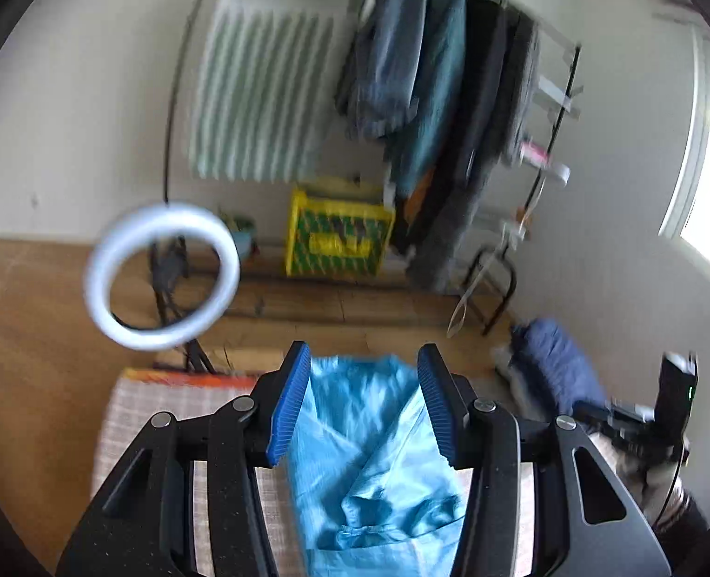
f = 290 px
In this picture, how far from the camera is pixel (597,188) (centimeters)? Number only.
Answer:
92.9
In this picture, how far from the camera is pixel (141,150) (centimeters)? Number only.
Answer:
87.1
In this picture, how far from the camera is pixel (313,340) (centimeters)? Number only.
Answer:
99.7
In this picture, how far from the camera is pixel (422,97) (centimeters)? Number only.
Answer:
53.8
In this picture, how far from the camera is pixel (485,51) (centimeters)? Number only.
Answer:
46.3
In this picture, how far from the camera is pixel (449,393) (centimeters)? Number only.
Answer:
8.3
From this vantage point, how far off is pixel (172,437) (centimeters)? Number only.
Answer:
5.8
